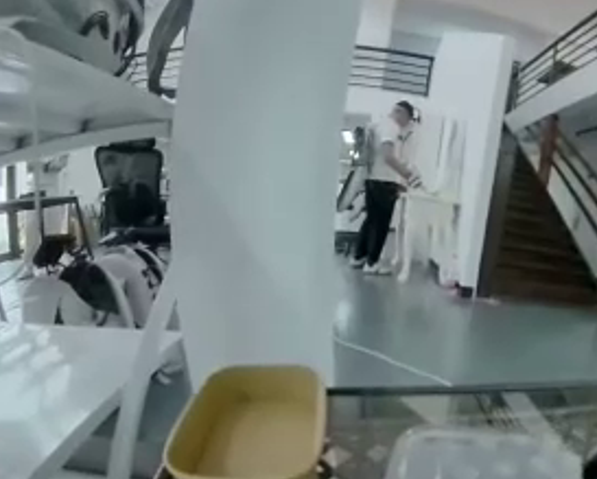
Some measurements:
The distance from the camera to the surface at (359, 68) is 494 centimetres.
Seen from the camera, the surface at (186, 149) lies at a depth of 51 centimetres.
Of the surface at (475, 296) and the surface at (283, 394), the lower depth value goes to the surface at (283, 394).
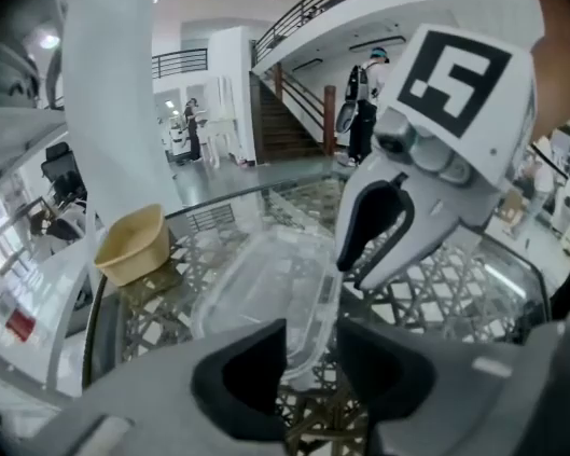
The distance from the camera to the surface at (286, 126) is 285 centimetres.
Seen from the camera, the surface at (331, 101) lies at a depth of 232 centimetres.
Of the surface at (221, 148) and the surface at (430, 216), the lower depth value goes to the surface at (430, 216).
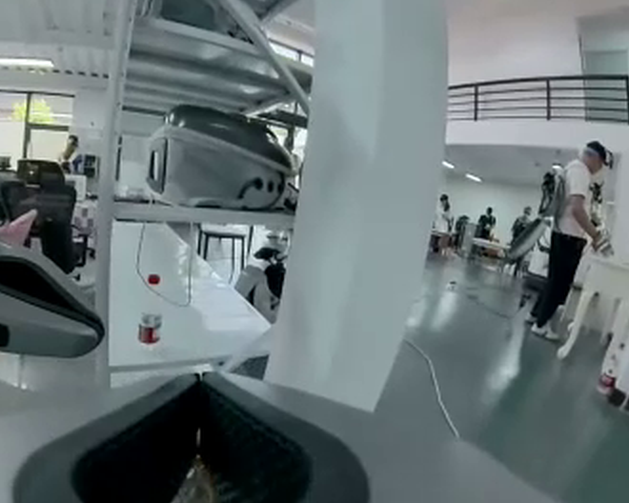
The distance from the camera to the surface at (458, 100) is 446 centimetres.
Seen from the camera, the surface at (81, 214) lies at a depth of 189 centimetres.
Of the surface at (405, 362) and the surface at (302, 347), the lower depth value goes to the surface at (302, 347).
